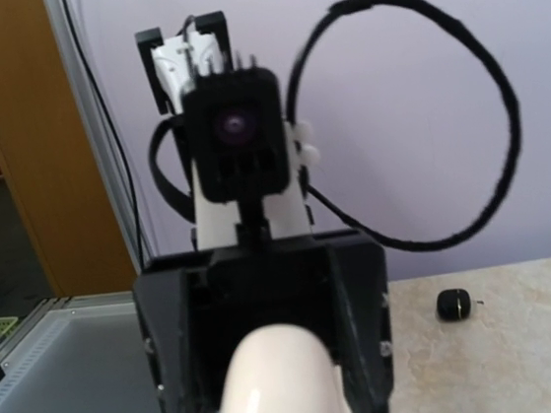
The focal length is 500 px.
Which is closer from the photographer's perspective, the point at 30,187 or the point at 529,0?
the point at 529,0

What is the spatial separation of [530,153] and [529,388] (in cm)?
36.2

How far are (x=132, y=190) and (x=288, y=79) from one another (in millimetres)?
296

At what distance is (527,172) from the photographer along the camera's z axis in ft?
2.318

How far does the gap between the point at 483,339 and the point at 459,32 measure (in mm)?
408

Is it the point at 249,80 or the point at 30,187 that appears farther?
the point at 30,187

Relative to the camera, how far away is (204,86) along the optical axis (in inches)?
6.78

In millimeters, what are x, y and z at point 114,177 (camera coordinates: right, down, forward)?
(-257, -46, 784)

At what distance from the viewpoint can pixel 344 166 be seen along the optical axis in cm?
74.9

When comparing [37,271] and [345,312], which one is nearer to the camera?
[345,312]

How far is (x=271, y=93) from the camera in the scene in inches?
6.92

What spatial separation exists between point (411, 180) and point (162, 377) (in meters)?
0.643

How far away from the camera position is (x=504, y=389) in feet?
1.620

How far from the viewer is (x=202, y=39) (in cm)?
45.4

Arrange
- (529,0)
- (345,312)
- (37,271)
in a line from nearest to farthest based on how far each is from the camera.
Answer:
(345,312) → (529,0) → (37,271)

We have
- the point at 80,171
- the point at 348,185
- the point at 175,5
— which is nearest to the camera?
the point at 175,5

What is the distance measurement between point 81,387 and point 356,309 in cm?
63.2

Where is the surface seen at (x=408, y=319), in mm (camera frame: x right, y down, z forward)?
(179, 152, 655)

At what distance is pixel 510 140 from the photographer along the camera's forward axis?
0.693m

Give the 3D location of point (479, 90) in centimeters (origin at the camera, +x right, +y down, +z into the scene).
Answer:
(28.9, -16.5, 67.4)

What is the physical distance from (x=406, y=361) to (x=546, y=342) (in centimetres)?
16.9

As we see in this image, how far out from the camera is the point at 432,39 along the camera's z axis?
2.157ft

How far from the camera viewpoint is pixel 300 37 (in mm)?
684
